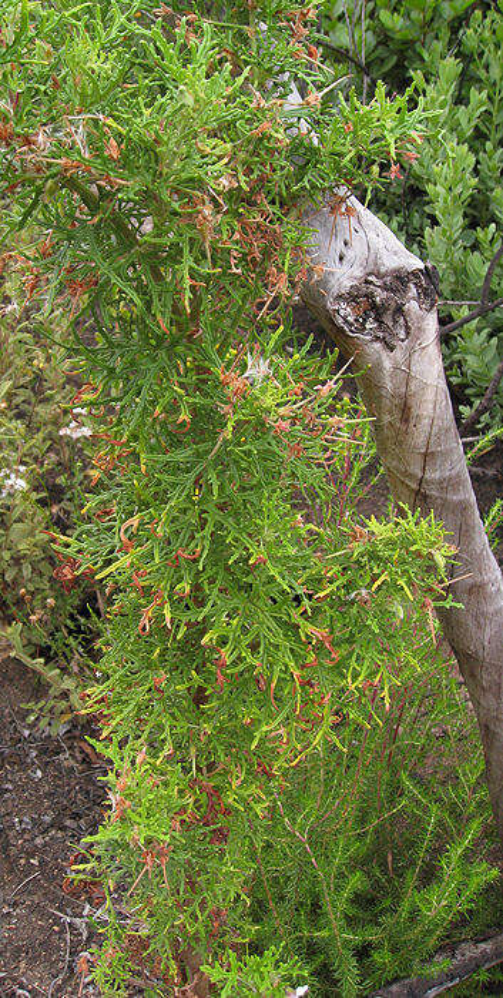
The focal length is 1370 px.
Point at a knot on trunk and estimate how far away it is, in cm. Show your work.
Pixel: (384, 304)
Edge pixels: (334, 322), (436, 284)
Size in pixels = sqrt((436 - 334)^2 + (322 - 284)^2) = 109 px
Physical size: about 9.5 cm
Depth = focal length * physical size / size in pixels = 1370 * 9.5 / 109 = 119.4 cm
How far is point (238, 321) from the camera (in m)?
1.10
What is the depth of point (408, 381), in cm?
122.6
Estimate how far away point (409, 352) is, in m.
1.21
